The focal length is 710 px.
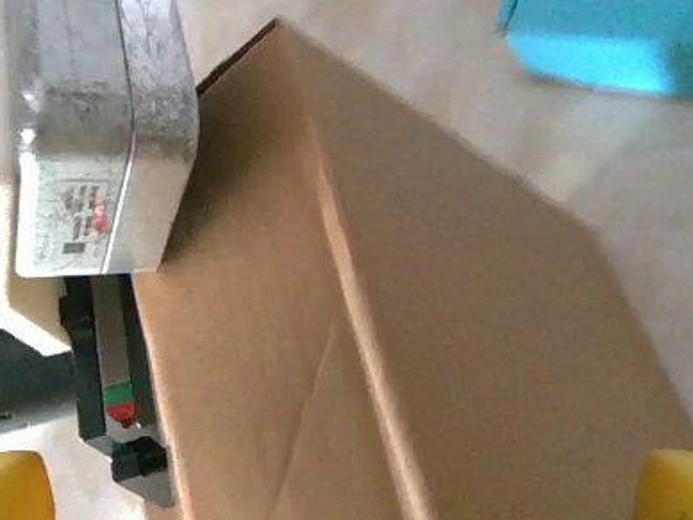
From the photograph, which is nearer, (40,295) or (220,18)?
(40,295)

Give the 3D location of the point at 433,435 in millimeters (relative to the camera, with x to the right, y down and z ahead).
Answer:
(12, 23, 96)

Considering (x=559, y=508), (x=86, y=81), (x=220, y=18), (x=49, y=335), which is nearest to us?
(x=86, y=81)

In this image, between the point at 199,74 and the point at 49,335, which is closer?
the point at 49,335

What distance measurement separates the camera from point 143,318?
0.127 m

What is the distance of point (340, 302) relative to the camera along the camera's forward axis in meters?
0.099

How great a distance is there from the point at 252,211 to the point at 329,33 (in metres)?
0.234

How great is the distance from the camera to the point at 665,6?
0.196m

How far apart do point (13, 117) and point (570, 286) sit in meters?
0.136

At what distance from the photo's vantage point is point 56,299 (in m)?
0.140

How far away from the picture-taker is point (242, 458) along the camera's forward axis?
107 millimetres

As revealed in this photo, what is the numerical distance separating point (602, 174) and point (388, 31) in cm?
12.0

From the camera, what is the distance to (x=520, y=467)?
0.110 m

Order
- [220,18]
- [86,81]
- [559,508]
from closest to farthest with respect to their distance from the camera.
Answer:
[86,81] → [559,508] → [220,18]

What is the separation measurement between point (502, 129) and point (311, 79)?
158mm

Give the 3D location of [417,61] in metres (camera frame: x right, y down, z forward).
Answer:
(0.029, -0.083, 0.289)

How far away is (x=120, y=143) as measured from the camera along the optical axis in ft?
0.310

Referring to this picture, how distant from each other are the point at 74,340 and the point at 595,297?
133 mm

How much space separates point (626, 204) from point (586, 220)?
1.4 centimetres

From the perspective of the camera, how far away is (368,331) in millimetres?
97

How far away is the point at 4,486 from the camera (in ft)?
0.273

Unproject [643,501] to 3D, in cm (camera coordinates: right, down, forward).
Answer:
(3.9, 3.2, 9.4)

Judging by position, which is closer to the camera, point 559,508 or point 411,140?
point 559,508
